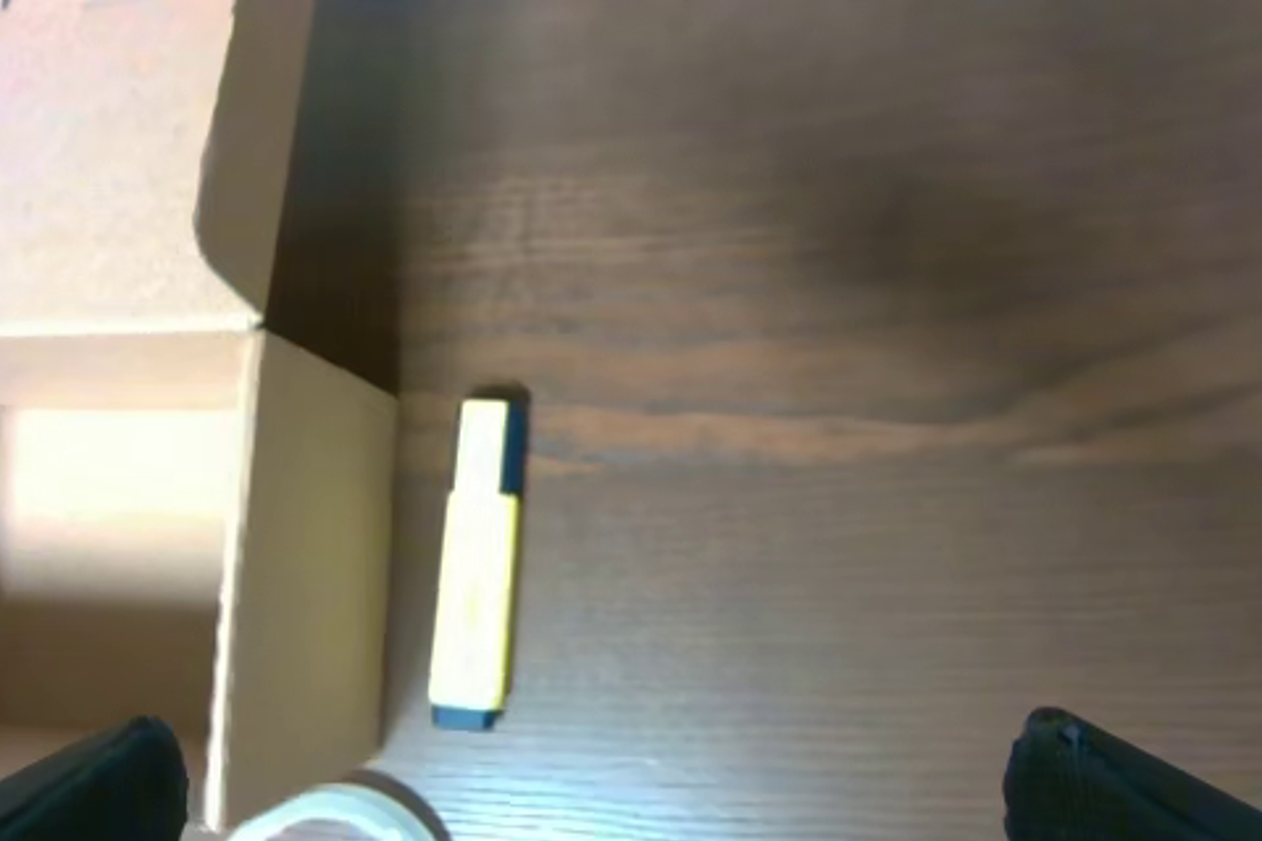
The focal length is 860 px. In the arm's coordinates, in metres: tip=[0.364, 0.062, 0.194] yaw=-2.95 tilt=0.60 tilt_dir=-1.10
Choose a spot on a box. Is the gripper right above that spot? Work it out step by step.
Box: at (72, 471)
Going straight down, the gripper lands at: (697, 654)
Gap right in the image ~ -0.254 m
Gap up in the image ~ 0.068 m
Image right, in the arm's axes = (cos(yaw), sin(yaw)) = (cos(-2.95), sin(-2.95)) = (-0.982, -0.190)
Image up, in the arm's axes = (-sin(yaw), cos(yaw)) = (0.190, -0.982)
Move = gap right * image right + gap up * image up = -0.254 * (-0.982, -0.190) + 0.068 * (0.190, -0.982) = (0.262, -0.019) m
Target = tip + move = (0.364, 0.062) + (0.262, -0.019) = (0.626, 0.043) m
Distance to move = sqrt(0.262**2 + (-0.019)**2) = 0.263 m
Lined up (within 0.02 m)? 0.263 >= 0.02, so no
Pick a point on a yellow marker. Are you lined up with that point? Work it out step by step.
Yellow marker: at (479, 529)
Going straight down, the gripper lands at: (697, 654)
Gap right in the image ~ -0.075 m
Gap up in the image ~ 0.042 m
Image right, in the arm's axes = (cos(yaw), sin(yaw)) = (cos(-2.95), sin(-2.95)) = (-0.982, -0.190)
Image up, in the arm's axes = (-sin(yaw), cos(yaw)) = (0.190, -0.982)
Move = gap right * image right + gap up * image up = -0.075 * (-0.982, -0.190) + 0.042 * (0.190, -0.982) = (0.082, -0.027) m
Target = tip + move = (0.364, 0.062) + (0.082, -0.027) = (0.446, 0.035) m
Distance to move = sqrt(0.082**2 + (-0.027)**2) = 0.086 m
Lined up (within 0.02 m)? 0.086 >= 0.02, so no
